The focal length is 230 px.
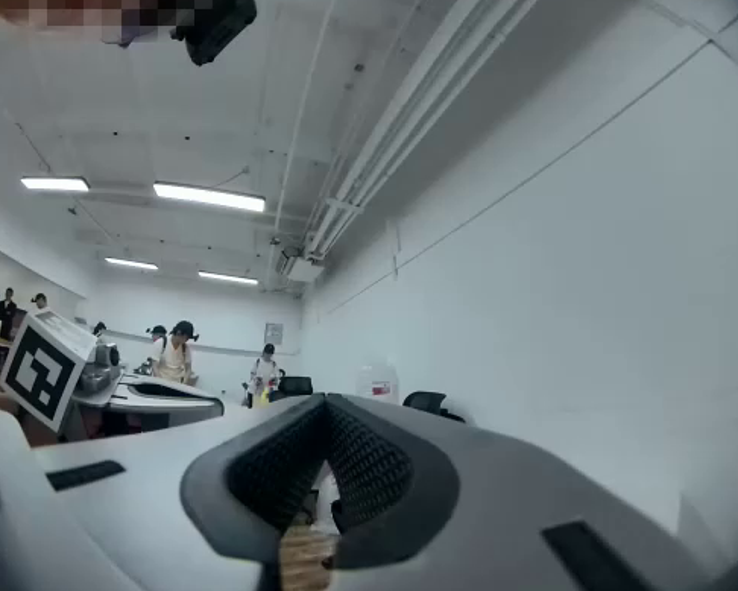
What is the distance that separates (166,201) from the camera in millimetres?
2760

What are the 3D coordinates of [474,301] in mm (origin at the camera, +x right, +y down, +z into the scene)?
(641, 39, 1375)

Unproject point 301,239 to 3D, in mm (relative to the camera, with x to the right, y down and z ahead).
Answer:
(-1196, -1017, 3923)

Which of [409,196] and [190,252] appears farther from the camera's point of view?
[190,252]

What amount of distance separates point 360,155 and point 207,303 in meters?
5.889

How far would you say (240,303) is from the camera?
5.754 m

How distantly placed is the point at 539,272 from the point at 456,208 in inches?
30.25

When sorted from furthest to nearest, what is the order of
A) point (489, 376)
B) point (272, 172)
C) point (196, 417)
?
point (272, 172)
point (489, 376)
point (196, 417)

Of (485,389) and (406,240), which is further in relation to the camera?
(406,240)

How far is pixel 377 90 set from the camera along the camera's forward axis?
5.746 feet

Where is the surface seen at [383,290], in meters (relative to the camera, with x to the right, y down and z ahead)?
(0.153, -0.048, 2.433)

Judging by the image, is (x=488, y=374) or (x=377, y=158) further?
(x=377, y=158)

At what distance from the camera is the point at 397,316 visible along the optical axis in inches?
84.44

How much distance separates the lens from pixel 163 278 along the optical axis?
15.741 ft

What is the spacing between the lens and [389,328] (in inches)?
88.15

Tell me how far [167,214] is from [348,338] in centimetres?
397.4

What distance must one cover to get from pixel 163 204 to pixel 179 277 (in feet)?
9.779

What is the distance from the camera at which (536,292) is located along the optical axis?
3.352ft

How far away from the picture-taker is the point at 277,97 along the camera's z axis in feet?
5.949

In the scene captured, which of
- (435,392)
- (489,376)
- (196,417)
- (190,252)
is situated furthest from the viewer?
(190,252)

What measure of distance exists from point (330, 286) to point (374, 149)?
294.5cm

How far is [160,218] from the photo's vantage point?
314.1 cm

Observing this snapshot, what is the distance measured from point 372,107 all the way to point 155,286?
22.022 ft
